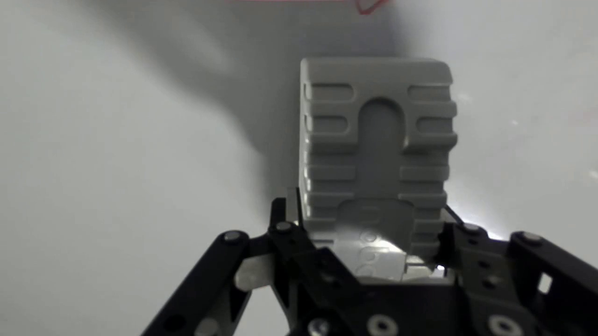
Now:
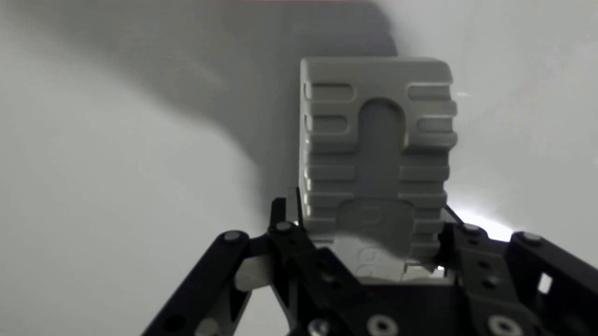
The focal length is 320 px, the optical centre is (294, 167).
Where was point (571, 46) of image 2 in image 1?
[542, 114]
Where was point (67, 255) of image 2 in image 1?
[63, 255]
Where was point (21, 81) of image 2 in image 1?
[29, 97]
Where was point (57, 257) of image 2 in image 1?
[54, 257]
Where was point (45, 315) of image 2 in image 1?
[39, 307]
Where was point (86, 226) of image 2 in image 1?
[83, 231]
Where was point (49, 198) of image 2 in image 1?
[49, 203]
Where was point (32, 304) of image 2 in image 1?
[28, 297]
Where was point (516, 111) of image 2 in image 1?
[488, 165]
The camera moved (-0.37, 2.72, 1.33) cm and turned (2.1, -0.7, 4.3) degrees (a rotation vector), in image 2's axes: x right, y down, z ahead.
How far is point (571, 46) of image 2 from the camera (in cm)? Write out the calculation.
In image 1: (542, 114)
Lens distortion: small
Without the rotation = (542, 114) rotated by (-2.1, 0.7, -4.3) degrees = (542, 107)
Disparity in y = 107 - 46 = 61 px
Pixels from centre = 107 - 167 = -60 px
Depth = (focal length * move down - pixels from centre * move ahead) / disparity = (320 * 2.72 - (-60) * 1.33) / 61 = (870.4 - (-79.8)) / 61 = 950.2 / 61 = 15.6 cm
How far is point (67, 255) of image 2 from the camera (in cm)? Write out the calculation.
In image 1: (63, 255)
Lens distortion: small
Without the rotation = (63, 255) rotated by (-2.1, 0.7, -4.3) degrees = (74, 284)
Disparity in y = 284 - 255 = 29 px
Pixels from centre = 284 - 167 = 117 px
Depth = (focal length * move down - pixels from centre * move ahead) / disparity = (320 * 2.72 - 117 * 1.33) / 29 = (870.4 - 155.61) / 29 = 714.79 / 29 = 24.6 cm
